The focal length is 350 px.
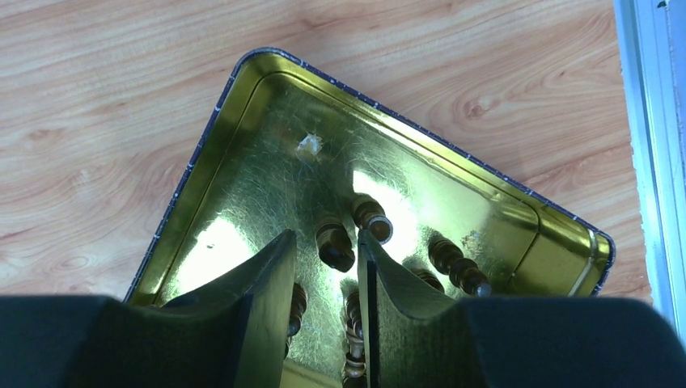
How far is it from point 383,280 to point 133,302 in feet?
0.368

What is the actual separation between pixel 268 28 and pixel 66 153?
11.8 centimetres

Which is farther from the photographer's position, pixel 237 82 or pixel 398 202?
pixel 398 202

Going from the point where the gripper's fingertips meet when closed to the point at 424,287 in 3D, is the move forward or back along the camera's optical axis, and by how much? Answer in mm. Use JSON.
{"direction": "back", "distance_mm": 63}

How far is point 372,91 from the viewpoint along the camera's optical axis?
17.6 centimetres

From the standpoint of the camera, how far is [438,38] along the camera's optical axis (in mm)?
174

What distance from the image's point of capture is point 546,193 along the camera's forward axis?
192 millimetres

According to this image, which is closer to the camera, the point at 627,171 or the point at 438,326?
the point at 438,326

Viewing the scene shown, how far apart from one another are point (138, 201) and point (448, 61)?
174 millimetres

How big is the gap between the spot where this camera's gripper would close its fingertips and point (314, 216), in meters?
0.035

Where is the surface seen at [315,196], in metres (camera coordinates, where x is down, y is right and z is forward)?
(0.003, -0.013, 0.180)

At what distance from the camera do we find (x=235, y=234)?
181 millimetres

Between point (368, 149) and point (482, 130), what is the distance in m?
0.062

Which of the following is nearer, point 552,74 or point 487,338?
point 487,338

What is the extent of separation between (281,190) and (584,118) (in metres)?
0.166

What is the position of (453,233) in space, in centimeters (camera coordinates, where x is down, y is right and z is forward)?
(2.3, 6.2, 19.0)

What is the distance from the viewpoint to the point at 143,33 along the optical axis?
164 millimetres

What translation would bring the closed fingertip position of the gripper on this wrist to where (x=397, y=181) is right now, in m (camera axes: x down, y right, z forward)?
(-0.025, 0.036, 0.033)

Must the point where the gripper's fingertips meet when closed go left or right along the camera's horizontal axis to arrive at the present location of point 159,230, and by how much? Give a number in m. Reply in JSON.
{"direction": "left", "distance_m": 0.060}

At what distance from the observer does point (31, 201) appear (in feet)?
0.570

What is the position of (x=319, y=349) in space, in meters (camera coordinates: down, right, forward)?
(0.090, -0.012, 0.198)

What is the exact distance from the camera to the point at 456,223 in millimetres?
189

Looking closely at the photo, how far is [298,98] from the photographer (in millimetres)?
170

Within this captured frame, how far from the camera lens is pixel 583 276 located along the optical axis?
15.3 cm

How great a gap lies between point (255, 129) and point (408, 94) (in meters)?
0.079

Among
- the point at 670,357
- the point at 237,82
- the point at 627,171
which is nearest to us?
the point at 670,357

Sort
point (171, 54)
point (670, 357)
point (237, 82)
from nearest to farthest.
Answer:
point (670, 357)
point (237, 82)
point (171, 54)
